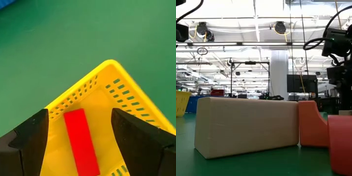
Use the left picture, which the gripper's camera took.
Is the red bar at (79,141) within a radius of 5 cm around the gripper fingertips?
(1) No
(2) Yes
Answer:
(1) No
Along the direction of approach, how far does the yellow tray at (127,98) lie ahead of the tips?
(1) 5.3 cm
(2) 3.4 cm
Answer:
(1) 5.3 cm
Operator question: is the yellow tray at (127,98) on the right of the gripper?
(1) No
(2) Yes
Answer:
(2) Yes
